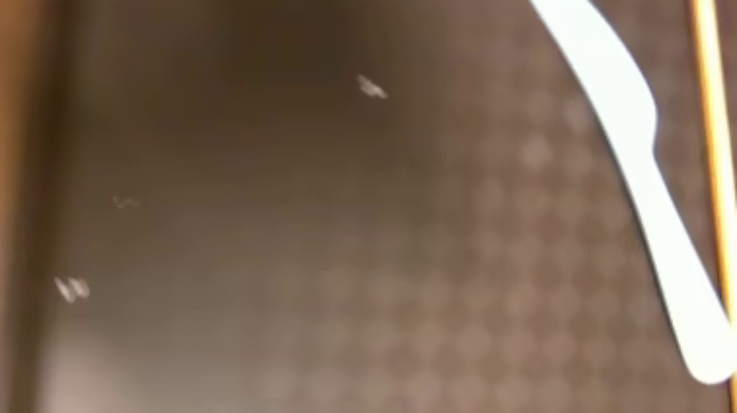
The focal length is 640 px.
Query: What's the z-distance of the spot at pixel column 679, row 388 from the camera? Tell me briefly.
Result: Its depth is about 10.2 in.
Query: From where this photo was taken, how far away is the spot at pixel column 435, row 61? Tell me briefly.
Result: I'd estimate 9.1 in.
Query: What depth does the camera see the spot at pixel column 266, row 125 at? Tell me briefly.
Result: I'd estimate 8.2 in.
